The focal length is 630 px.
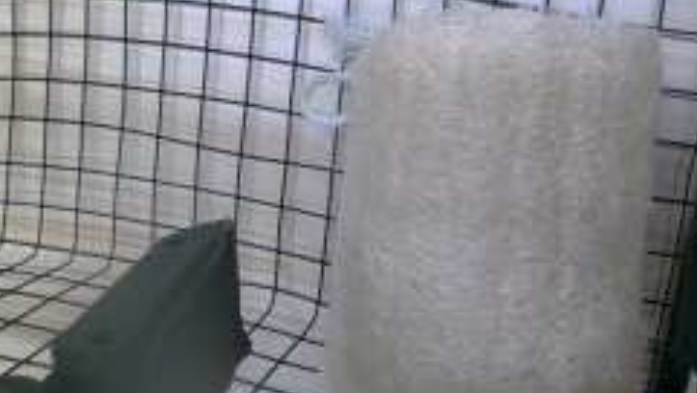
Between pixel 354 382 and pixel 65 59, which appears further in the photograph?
pixel 65 59

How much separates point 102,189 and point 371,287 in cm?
12.0

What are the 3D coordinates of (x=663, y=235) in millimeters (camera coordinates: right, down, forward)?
(78, 10, 148)

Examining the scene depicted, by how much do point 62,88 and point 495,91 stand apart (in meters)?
0.148

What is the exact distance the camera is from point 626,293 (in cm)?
10.3

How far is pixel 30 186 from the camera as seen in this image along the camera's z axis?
8.12 inches

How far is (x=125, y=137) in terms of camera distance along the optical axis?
192 mm

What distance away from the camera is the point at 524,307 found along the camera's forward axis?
0.323 feet

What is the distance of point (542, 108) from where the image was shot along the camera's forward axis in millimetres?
98

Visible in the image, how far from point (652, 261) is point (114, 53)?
0.522 ft

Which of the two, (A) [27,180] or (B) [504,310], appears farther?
(A) [27,180]

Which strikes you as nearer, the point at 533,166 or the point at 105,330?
the point at 105,330

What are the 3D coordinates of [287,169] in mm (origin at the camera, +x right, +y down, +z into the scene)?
(-16, -7, 177)

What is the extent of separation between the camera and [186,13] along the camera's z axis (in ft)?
0.594

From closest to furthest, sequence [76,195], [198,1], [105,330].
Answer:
[105,330]
[198,1]
[76,195]

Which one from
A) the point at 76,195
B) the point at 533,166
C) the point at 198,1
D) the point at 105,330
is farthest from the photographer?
the point at 76,195

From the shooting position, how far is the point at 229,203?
18.5 centimetres

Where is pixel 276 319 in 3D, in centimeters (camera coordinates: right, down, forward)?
(-2.1, 3.6, 18.5)

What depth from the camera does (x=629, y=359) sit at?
105mm

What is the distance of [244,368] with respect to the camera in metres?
0.191

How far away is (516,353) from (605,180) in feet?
0.104
